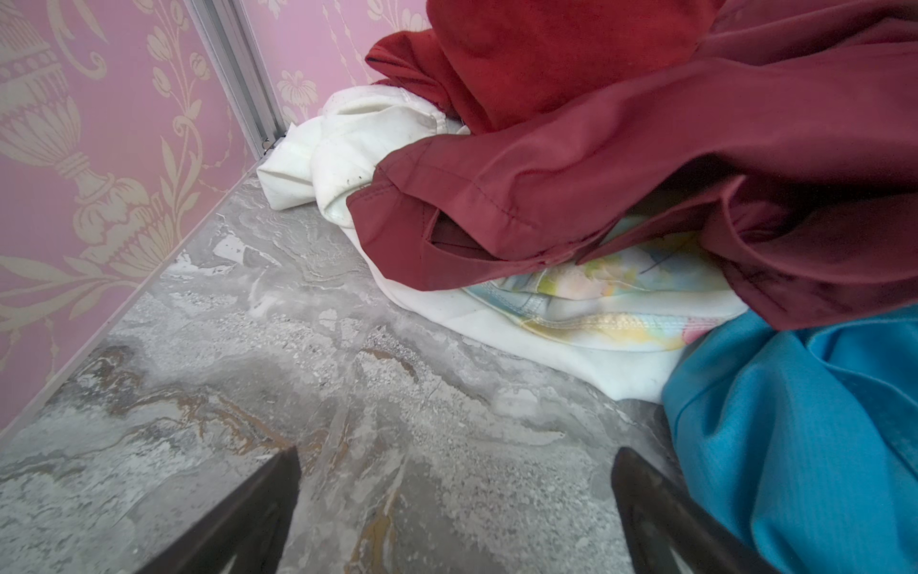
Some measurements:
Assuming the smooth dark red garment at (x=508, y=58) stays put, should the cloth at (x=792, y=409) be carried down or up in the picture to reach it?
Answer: up
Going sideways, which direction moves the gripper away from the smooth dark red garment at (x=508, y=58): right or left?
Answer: left
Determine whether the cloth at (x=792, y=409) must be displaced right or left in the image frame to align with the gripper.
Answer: left
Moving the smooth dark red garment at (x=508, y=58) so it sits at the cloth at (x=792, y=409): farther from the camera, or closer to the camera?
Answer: closer
